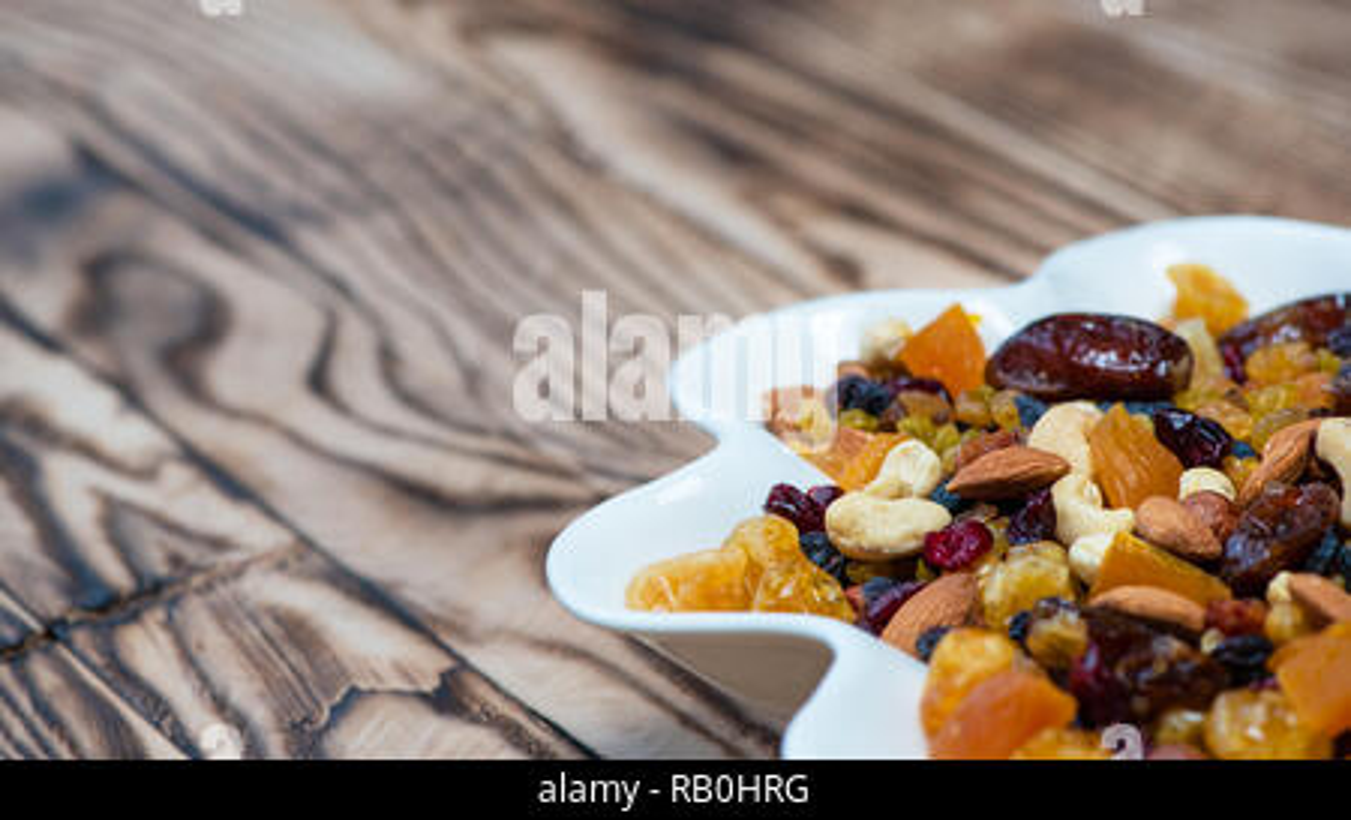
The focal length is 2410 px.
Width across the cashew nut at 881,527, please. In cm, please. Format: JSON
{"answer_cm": 1.1}
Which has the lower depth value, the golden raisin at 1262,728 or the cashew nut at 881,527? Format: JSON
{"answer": "golden raisin"}
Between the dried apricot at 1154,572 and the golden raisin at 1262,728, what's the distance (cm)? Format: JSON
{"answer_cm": 3.9}
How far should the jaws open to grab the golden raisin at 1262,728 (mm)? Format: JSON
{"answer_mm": 11}
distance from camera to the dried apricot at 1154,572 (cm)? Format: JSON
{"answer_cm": 41.2}
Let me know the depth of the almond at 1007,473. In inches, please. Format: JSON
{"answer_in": 17.4}
